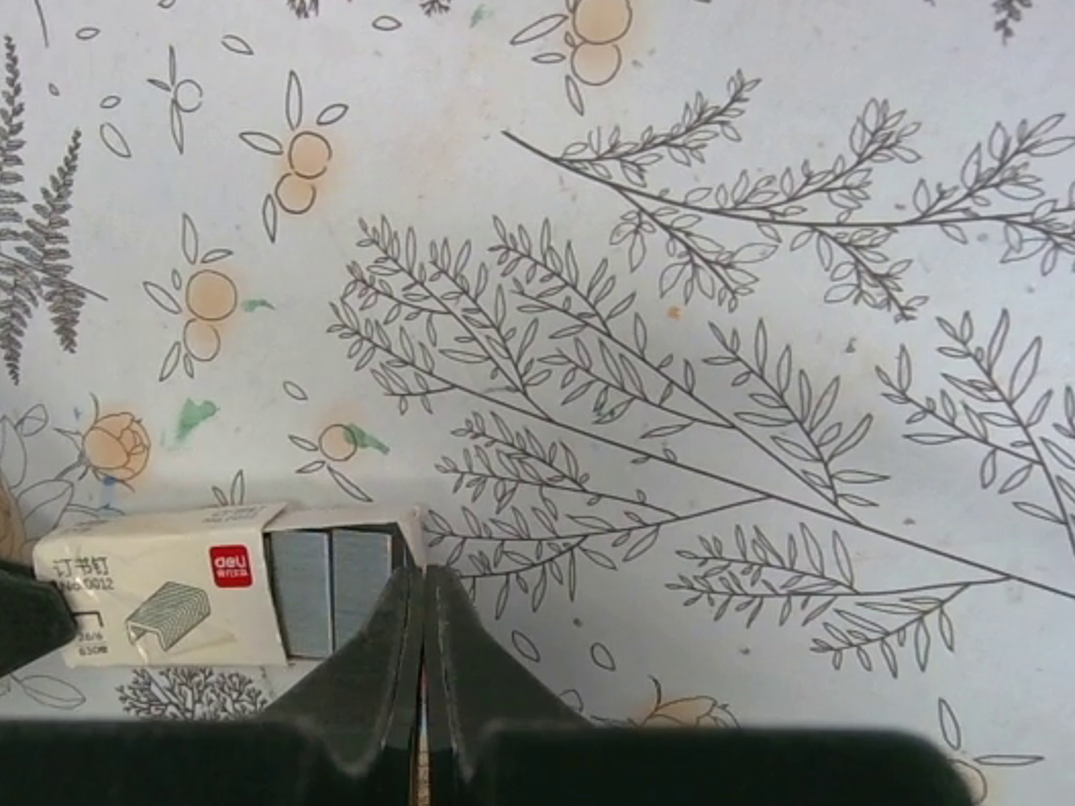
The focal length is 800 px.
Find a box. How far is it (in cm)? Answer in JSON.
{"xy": [221, 586], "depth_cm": 15.9}
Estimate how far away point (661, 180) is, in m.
0.141
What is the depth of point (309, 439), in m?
0.171
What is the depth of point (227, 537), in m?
0.155
